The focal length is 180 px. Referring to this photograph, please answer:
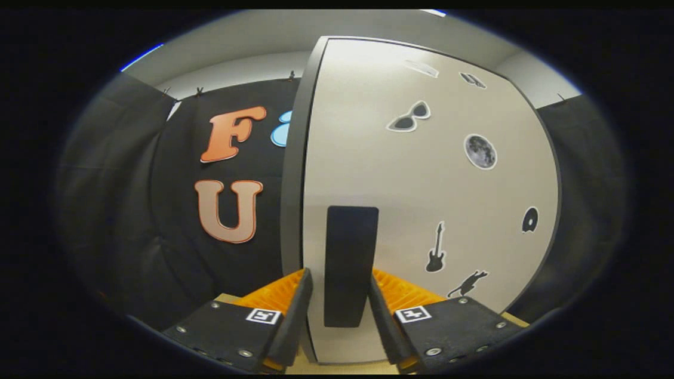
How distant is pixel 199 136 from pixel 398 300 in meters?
0.931

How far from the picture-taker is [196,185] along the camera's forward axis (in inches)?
24.22

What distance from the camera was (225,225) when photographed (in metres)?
0.645

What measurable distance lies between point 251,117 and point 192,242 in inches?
28.39

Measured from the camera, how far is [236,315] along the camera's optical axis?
0.177 feet

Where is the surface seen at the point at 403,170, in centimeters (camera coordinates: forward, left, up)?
(14.5, -5.6, 1.9)

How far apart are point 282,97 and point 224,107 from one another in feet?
0.955

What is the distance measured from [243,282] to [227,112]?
925mm

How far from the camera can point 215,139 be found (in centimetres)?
62.4

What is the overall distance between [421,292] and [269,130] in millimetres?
753

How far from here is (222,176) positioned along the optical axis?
0.637m

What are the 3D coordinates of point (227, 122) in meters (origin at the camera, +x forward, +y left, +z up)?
(0.634, 0.486, 0.361)

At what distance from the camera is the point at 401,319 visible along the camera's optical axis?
0.057 m

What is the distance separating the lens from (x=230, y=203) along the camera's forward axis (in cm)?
64.4

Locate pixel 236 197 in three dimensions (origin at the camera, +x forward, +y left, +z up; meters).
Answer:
(0.647, 0.407, -0.029)

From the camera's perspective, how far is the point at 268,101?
674mm

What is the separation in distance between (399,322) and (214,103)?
1022mm

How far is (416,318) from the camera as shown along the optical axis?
0.181 ft
